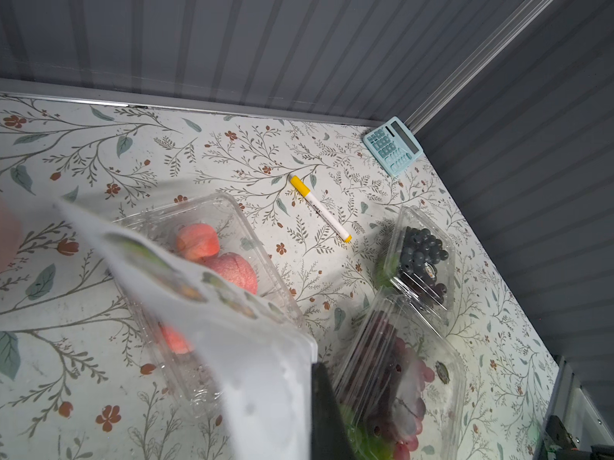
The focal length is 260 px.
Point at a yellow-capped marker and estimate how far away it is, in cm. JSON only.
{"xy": [302, 189], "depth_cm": 43.4}
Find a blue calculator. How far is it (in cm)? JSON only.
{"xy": [392, 144], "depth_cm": 65.0}
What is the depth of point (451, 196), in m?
0.751
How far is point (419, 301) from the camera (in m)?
0.400
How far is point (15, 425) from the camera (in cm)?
19.0
